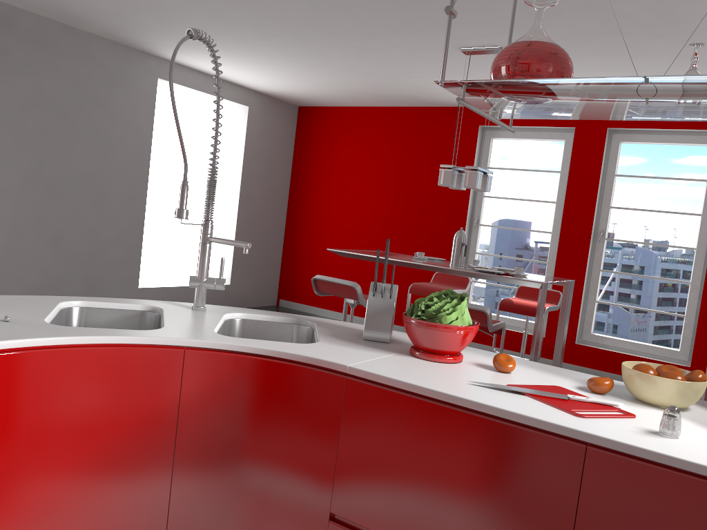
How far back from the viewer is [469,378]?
160 cm

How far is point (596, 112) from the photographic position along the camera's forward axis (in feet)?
5.47

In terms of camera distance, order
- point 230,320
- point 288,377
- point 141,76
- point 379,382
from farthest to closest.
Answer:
point 141,76 > point 230,320 > point 288,377 > point 379,382

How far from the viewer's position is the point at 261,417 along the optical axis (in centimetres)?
168

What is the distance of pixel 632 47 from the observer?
4.05 m

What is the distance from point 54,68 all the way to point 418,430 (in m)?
5.01

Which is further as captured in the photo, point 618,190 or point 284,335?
point 618,190

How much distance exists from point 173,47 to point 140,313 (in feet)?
13.7

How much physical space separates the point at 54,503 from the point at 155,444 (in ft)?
0.90

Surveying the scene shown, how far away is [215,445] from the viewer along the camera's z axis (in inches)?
66.9

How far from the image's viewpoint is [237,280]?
739cm

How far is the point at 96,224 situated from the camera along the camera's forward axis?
570cm

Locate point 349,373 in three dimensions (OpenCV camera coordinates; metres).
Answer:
(-0.01, 0.28, 1.58)

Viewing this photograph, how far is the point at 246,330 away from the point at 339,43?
3.29 metres

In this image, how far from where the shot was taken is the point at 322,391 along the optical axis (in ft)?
5.32

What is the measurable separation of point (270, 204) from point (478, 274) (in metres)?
4.13

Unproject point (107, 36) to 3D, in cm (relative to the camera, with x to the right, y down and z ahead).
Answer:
(-220, -204, 546)

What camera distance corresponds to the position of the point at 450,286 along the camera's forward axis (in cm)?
565

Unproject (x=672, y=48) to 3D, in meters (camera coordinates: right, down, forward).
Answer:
(2.08, -1.41, 3.99)

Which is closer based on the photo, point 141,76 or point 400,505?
point 400,505

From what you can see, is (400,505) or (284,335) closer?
(400,505)

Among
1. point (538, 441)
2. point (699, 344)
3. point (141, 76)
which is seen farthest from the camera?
point (141, 76)

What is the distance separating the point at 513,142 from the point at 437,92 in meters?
1.03
